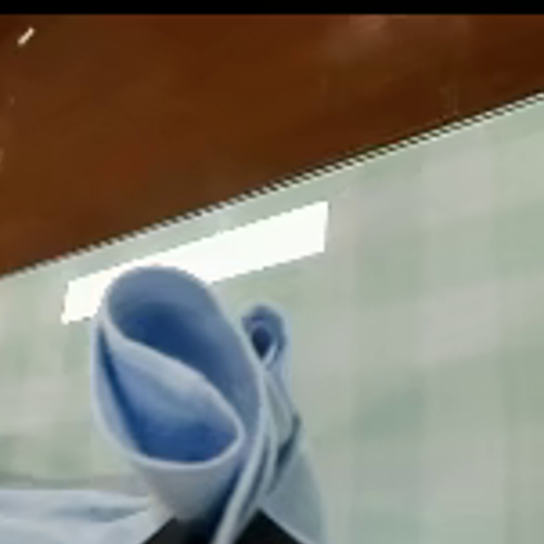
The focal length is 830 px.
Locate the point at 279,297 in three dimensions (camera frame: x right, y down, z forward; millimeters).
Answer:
(4, 15, 487)

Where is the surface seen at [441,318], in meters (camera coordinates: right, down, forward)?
(0.084, 0.024, 0.418)

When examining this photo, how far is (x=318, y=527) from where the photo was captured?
40.3 cm

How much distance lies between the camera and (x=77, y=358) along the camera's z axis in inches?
22.59

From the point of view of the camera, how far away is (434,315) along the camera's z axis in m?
0.42

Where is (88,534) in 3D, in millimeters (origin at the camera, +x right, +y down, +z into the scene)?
(-115, 165, 501)

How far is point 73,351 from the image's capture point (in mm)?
580

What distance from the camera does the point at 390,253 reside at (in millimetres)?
453

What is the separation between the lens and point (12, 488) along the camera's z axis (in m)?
0.56

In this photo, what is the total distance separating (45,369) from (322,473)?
0.859 feet

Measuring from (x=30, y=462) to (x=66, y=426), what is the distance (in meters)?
0.04

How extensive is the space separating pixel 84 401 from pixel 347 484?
22.0cm

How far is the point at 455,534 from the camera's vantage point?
0.37 metres

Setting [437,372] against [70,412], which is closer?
[437,372]

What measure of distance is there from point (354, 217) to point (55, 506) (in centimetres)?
26.9

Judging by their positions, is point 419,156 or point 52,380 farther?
point 52,380

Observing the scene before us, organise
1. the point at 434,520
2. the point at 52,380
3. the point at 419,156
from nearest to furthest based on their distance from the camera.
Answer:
the point at 434,520 → the point at 419,156 → the point at 52,380

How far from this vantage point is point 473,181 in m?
0.44

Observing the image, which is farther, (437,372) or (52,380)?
(52,380)

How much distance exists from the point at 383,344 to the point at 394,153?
11.5 cm

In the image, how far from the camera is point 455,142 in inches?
18.03

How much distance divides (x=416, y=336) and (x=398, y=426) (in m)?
0.05

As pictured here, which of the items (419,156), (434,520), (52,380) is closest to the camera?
(434,520)
